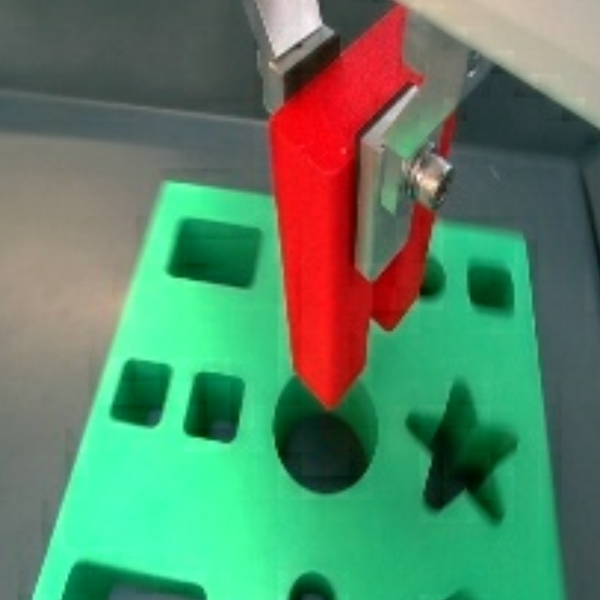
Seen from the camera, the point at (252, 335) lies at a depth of 10.0 inches.
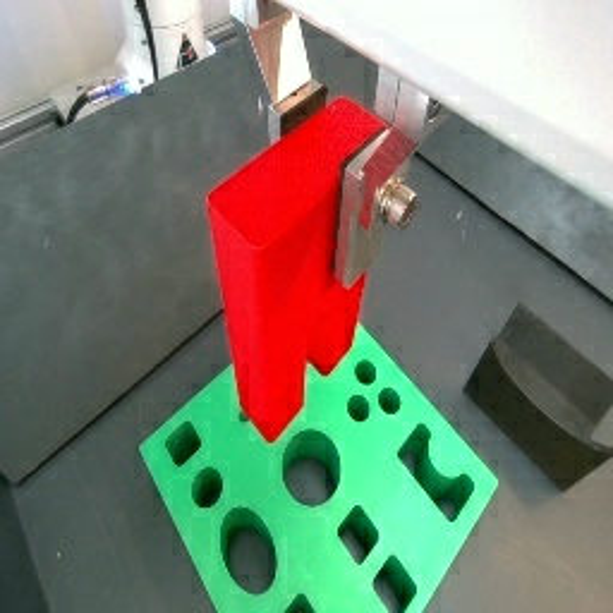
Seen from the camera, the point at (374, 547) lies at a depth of 12.0 inches.
